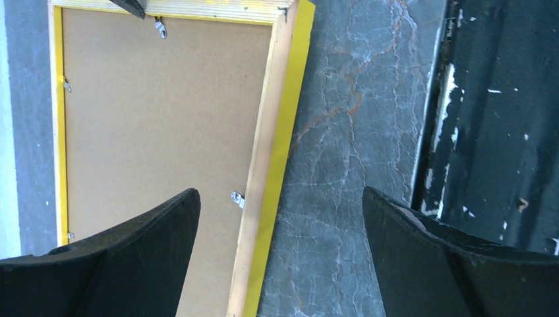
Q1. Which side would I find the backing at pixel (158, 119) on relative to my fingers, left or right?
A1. Left.

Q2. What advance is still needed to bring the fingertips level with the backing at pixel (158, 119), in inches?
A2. Around 4.1 inches.

